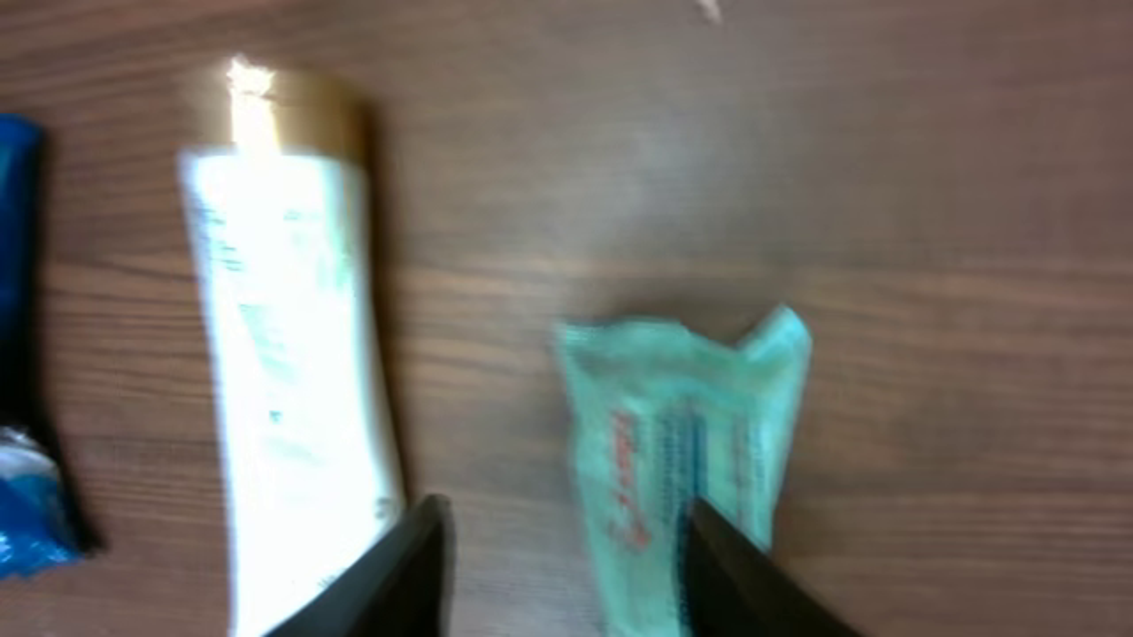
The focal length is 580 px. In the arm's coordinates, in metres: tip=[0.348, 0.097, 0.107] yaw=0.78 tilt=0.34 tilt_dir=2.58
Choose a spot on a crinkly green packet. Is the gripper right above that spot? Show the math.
Crinkly green packet: pixel (682, 400)
Where the gripper would land: (586, 387)
Offset right in the image ≈ 0.031 m
Offset up in the image ≈ 0.000 m
Image right, in the arm's axes = (cos(yaw), sin(yaw)) = (cos(0.78), sin(0.78)) = (0.711, 0.703)
Image up, in the arm's axes = (-sin(yaw), cos(yaw)) = (-0.703, 0.711)
Move = offset right × image right + offset up × image up = 0.031 × (0.711, 0.703) + 0.000 × (-0.703, 0.711) = (0.022, 0.022) m
Goal = tip + move = (0.348, 0.097) + (0.022, 0.022) = (0.370, 0.119) m
Distance to move = √(0.022² + 0.022²) = 0.031 m
Lined up (within 0.02 m)? 0.031 ≥ 0.02, so no
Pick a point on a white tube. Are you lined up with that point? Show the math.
White tube: pixel (273, 177)
Where the gripper would land: (586, 387)
Offset right in the image ≈ -0.096 m
Offset up in the image ≈ 0.068 m
Image right, in the arm's axes = (cos(yaw), sin(yaw)) = (cos(0.78), sin(0.78)) = (0.711, 0.703)
Image up, in the arm's axes = (-sin(yaw), cos(yaw)) = (-0.703, 0.711)
Move = offset right × image right + offset up × image up = -0.096 × (0.711, 0.703) + 0.068 × (-0.703, 0.711) = (-0.116, -0.019) m
Goal = tip + move = (0.348, 0.097) + (-0.116, -0.019) = (0.232, 0.078) m
Distance to move = √((-0.116)² + (-0.019)²) = 0.118 m
Lined up (within 0.02 m)? 0.118 ≥ 0.02, so no
